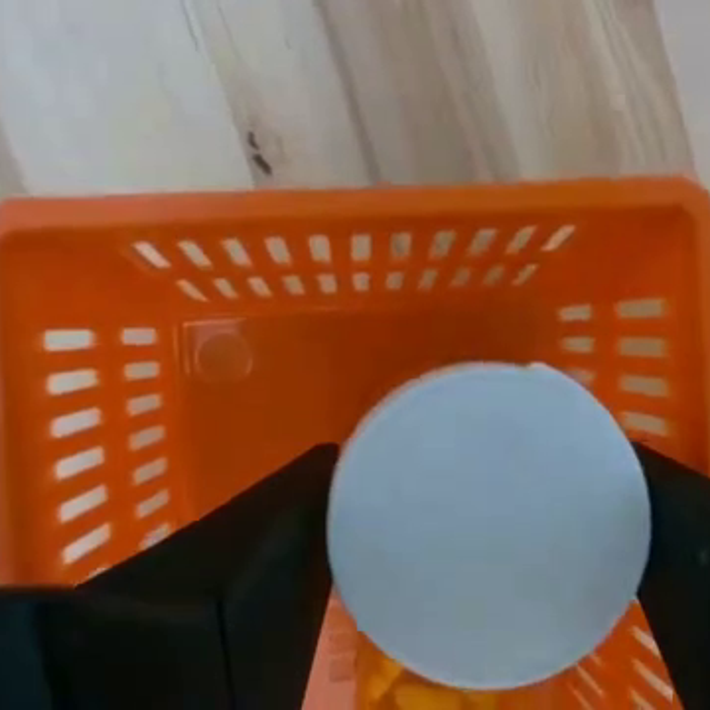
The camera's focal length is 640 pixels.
(1) Let me know the depth of the round white cap seen at <492, 517>. Roughly is fine. Reply in plain English.
Solution: Estimated at 84 millimetres.
